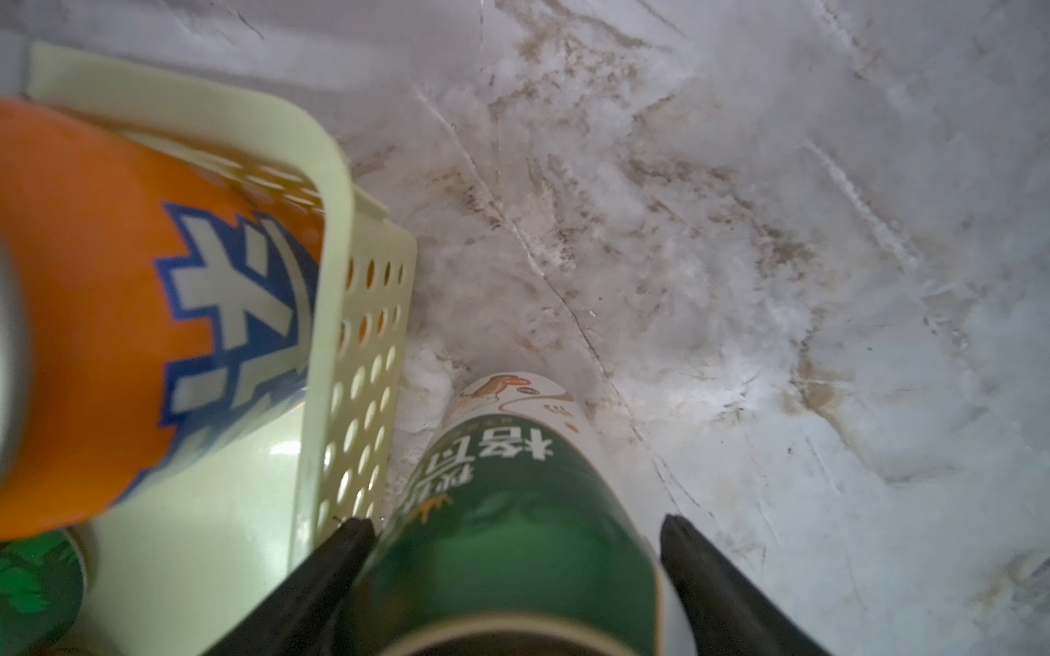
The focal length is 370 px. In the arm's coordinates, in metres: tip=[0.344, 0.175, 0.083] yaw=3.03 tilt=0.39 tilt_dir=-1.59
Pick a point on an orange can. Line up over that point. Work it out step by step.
Orange can: pixel (162, 285)
Spot straight below the gripper: (525, 436)
Offset right in the image ≈ -0.052 m
Offset up in the image ≈ 0.059 m
Image right, in the arm's axes = (cos(yaw), sin(yaw)) = (cos(3.03), sin(3.03)) = (-0.994, 0.111)
Image up, in the arm's axes = (-sin(yaw), cos(yaw)) = (-0.111, -0.994)
Move = offset right · image right + offset up · image up = -0.052 · (-0.994, 0.111) + 0.059 · (-0.111, -0.994) = (0.045, -0.064) m
Goal = tip + move = (0.344, 0.175) + (0.045, -0.064) = (0.389, 0.111) m
Distance to move = √(0.045² + (-0.064)²) = 0.078 m
Lined up to begin with (within 0.02 m)? 0.078 ≥ 0.02, so no
